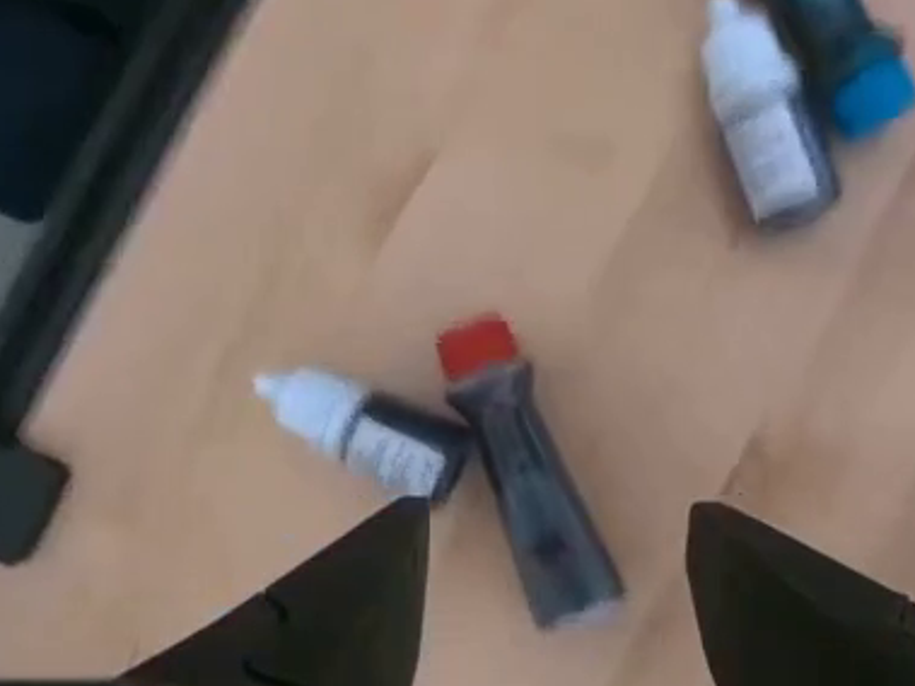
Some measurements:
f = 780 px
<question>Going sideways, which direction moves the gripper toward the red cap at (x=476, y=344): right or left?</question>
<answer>Left.</answer>
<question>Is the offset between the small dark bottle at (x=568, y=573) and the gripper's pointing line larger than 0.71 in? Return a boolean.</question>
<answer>True</answer>
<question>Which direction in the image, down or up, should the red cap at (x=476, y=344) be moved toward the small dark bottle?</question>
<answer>Down.</answer>
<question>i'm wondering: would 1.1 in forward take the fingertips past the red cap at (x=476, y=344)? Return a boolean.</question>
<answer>False</answer>
